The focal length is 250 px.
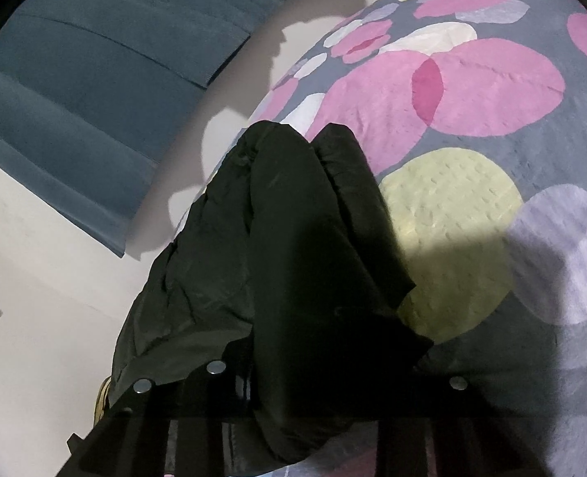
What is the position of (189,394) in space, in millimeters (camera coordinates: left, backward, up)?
(33, -63, -48)

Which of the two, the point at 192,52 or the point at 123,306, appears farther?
the point at 123,306

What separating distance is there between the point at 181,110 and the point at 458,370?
699mm

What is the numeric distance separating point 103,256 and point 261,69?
92.0cm

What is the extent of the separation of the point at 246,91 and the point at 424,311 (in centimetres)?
70.0

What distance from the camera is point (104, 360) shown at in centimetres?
88.3

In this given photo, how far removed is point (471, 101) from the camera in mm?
101

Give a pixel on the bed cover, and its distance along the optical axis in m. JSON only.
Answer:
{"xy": [481, 104], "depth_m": 0.094}

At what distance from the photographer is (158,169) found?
0.593m

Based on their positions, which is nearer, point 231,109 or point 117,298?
point 231,109

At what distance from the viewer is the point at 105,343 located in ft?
3.105

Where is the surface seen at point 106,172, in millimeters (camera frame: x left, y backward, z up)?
(529, -550, 196)

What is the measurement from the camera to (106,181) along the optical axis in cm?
56.6

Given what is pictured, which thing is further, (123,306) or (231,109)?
(123,306)

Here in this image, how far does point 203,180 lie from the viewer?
742 mm

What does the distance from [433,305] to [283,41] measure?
71.8cm

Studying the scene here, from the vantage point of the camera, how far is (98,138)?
0.487m

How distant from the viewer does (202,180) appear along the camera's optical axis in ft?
2.434
